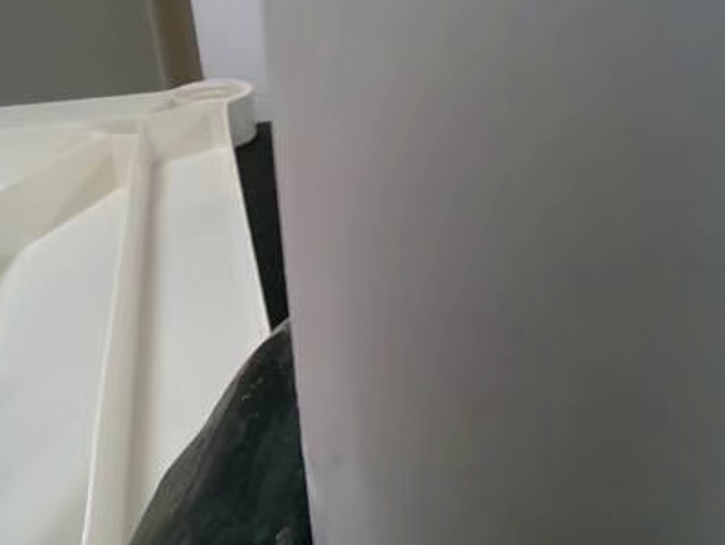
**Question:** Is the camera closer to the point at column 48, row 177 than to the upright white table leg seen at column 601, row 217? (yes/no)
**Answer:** no

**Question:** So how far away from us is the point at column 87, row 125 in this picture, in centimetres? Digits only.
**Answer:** 44.5

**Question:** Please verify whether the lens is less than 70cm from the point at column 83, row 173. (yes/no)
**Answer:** yes

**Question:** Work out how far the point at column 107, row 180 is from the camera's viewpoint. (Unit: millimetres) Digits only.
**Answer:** 416

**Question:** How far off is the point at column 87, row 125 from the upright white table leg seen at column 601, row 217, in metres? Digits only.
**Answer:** 0.441

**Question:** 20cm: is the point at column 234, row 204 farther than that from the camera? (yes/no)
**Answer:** yes

